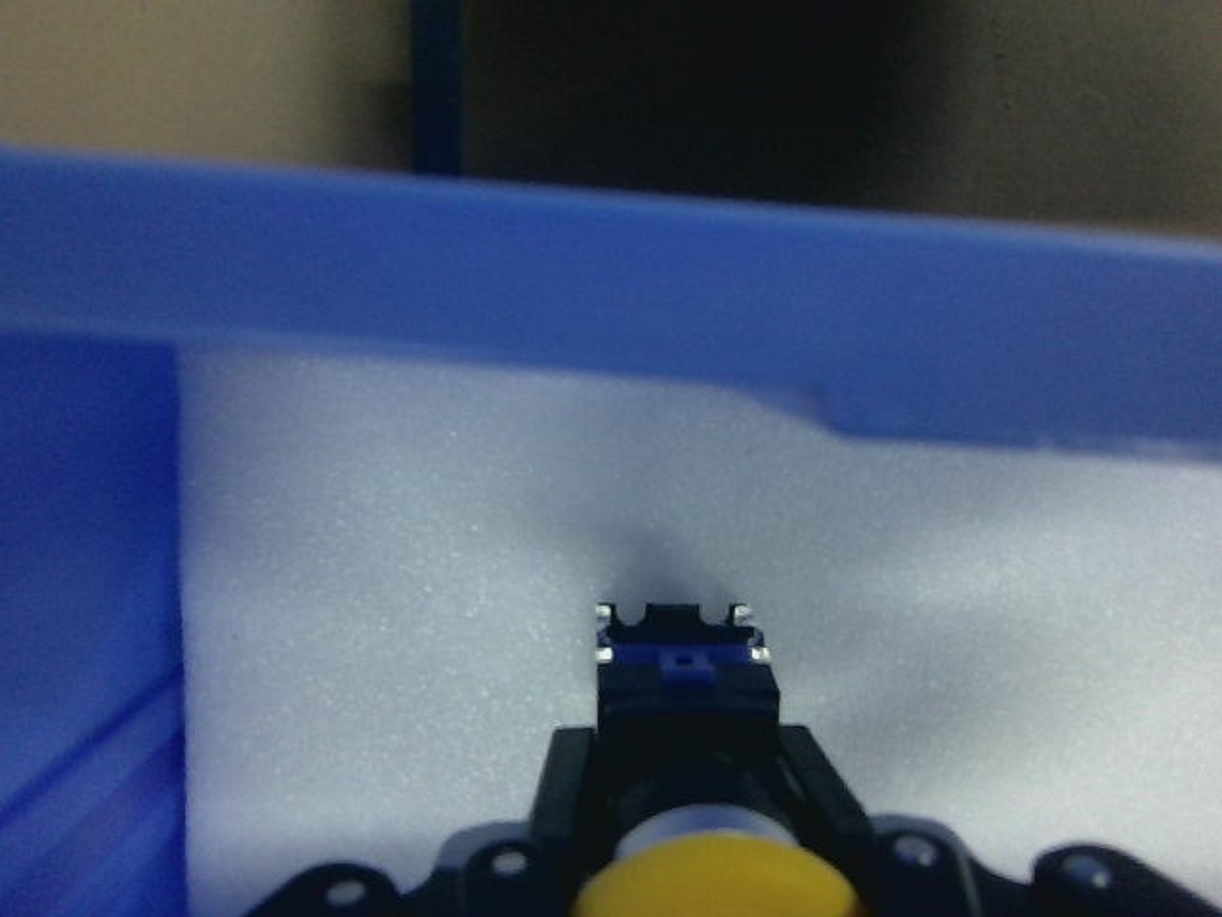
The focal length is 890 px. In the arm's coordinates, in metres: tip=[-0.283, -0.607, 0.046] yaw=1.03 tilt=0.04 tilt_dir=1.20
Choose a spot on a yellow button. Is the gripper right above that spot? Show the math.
Yellow button: at (715, 883)
Spot straight below the gripper: (669, 733)
Error right in the image ~ -0.002 m
Error up in the image ~ 0.014 m (measured in the arm's xy plane; from this camera angle, the point appears below the landing spot)
Image right, in the arm's axes = (cos(yaw), sin(yaw)) = (cos(1.03), sin(1.03)) = (0.515, 0.857)
Image up, in the arm's axes = (-sin(yaw), cos(yaw)) = (-0.857, 0.515)
Move = error right * image right + error up * image up = -0.002 * (0.515, 0.857) + 0.014 * (-0.857, 0.515) = (-0.013, 0.005) m
Goal = tip + move = (-0.283, -0.607) + (-0.013, 0.005) = (-0.296, -0.602) m
Distance to move = sqrt((-0.013)**2 + 0.005**2) = 0.014 m
Lined up (within 0.02 m)? 0.014 < 0.02, so yes
